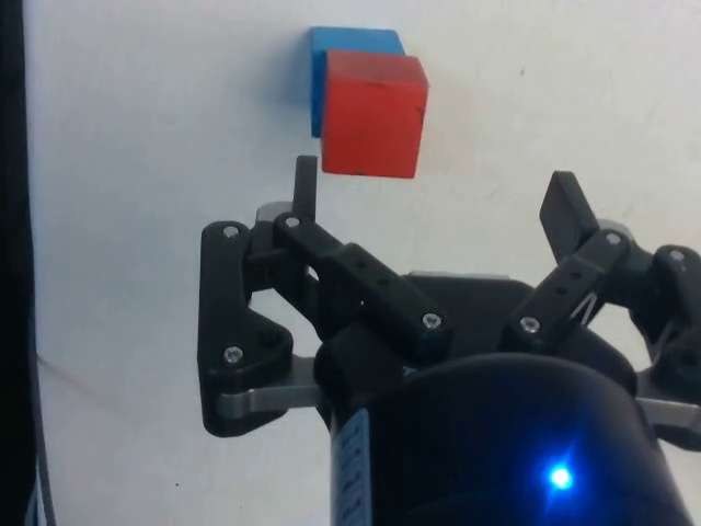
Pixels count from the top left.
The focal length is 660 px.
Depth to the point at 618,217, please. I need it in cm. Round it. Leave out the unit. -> 48
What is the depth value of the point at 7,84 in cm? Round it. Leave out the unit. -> 40
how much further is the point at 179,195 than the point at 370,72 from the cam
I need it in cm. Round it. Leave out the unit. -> 13
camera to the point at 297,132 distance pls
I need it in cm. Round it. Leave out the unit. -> 43
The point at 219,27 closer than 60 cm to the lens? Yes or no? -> yes
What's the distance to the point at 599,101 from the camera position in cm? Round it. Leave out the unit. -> 43
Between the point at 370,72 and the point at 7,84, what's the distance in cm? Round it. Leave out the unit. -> 23
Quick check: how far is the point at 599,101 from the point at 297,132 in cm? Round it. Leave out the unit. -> 19
